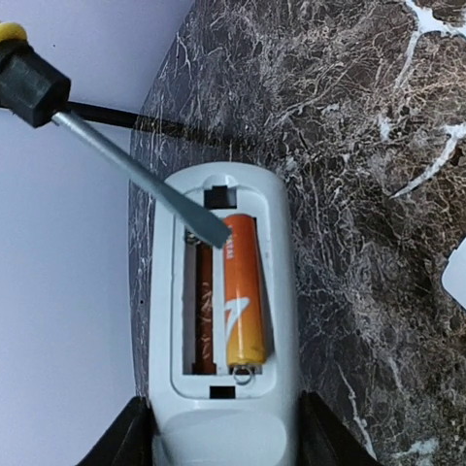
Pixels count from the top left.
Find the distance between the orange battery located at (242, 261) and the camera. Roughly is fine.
It's 0.09 metres away.
